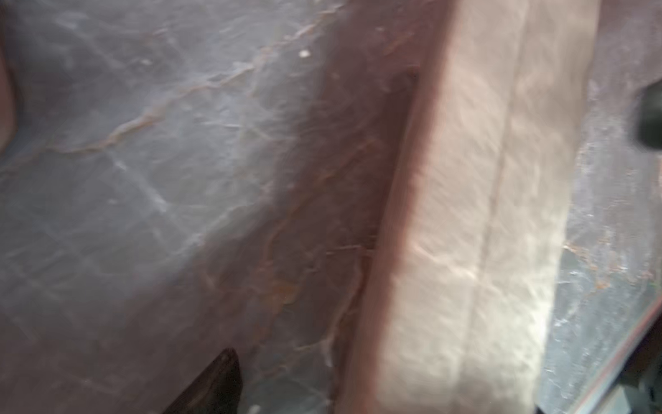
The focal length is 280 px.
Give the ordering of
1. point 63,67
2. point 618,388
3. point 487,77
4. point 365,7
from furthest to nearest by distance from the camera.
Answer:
point 618,388 → point 365,7 → point 63,67 → point 487,77

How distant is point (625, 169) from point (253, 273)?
258 millimetres

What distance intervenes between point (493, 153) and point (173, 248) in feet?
0.33

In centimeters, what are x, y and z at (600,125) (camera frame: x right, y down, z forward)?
(18.4, -5.2, 17.8)

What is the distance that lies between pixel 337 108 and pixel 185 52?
0.06 meters

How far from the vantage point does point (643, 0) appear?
0.20m

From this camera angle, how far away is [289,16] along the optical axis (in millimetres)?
110

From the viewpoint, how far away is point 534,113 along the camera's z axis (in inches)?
2.60

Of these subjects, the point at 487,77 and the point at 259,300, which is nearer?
the point at 487,77

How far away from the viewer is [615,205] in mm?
182

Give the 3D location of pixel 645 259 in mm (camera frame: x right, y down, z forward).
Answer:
(234, 37, 194)

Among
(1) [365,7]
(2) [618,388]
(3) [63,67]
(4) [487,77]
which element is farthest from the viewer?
(2) [618,388]

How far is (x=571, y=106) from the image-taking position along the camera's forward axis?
0.07m

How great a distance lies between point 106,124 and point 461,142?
4.12 inches

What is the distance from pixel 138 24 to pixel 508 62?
4.43 inches

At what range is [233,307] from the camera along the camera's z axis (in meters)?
0.10

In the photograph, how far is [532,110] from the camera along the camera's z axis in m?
0.07

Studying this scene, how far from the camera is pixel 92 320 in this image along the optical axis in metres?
0.09

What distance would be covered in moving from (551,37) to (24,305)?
0.16 meters

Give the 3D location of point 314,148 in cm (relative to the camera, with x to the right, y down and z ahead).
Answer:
(-0.6, -2.2, 11.3)

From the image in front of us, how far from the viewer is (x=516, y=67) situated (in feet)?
0.22

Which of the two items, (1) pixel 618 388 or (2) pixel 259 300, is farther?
(1) pixel 618 388

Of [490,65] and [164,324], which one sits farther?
[164,324]
